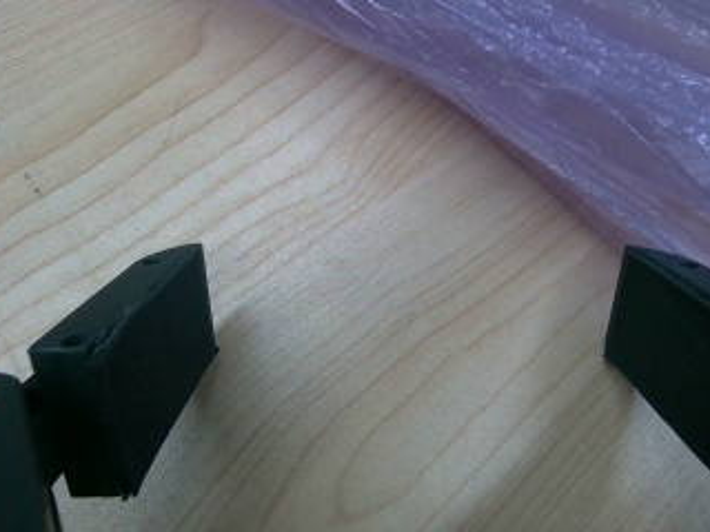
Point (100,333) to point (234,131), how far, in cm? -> 7.8 centimetres
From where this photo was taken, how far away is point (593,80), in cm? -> 11.7 centimetres
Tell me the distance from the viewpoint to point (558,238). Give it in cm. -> 11.0 centimetres
